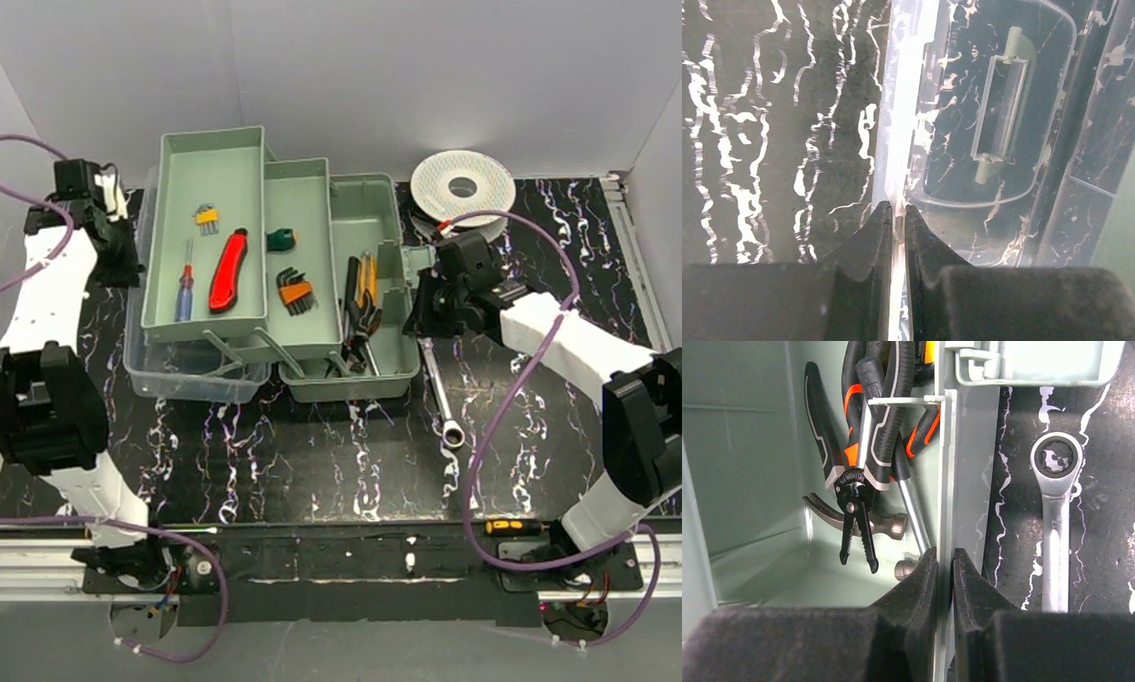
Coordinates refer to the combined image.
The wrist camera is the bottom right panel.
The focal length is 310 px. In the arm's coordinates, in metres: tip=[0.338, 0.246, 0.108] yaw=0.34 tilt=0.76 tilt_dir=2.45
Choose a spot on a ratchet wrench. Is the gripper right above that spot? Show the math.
Ratchet wrench: at (1055, 519)
Where the gripper would land: (990, 511)
Offset right in the picture ≈ 0.046 m
Offset up in the picture ≈ -0.001 m
Picture right, in the arm's axes = (cos(yaw), sin(yaw)) = (cos(0.34), sin(0.34)) = (0.943, 0.333)
Picture up, in the arm's axes = (-sin(yaw), cos(yaw)) = (-0.333, 0.943)
Move = offset right × picture right + offset up × picture up = 0.046 × (0.943, 0.333) + (-0.001) × (-0.333, 0.943) = (0.044, 0.014) m
Goal = tip + move = (0.338, 0.246) + (0.044, 0.014) = (0.382, 0.260) m
Distance to move = √(0.044² + 0.014²) = 0.046 m
Lined up (within 0.02 m)? 0.046 ≥ 0.02, so no
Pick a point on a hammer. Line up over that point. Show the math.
Hammer: at (892, 527)
Where the gripper would land: (990, 511)
Offset right in the picture ≈ -0.065 m
Offset up in the picture ≈ -0.011 m
Picture right, in the arm's axes = (cos(yaw), sin(yaw)) = (cos(0.34), sin(0.34)) = (0.943, 0.333)
Picture up, in the arm's axes = (-sin(yaw), cos(yaw)) = (-0.333, 0.943)
Move = offset right × picture right + offset up × picture up = -0.065 × (0.943, 0.333) + (-0.011) × (-0.333, 0.943) = (-0.058, -0.032) m
Goal = tip + move = (0.338, 0.246) + (-0.058, -0.032) = (0.280, 0.214) m
Distance to move = √((-0.058)² + (-0.032)²) = 0.066 m
Lined up already (within 0.02 m)? 0.066 ≥ 0.02, so no
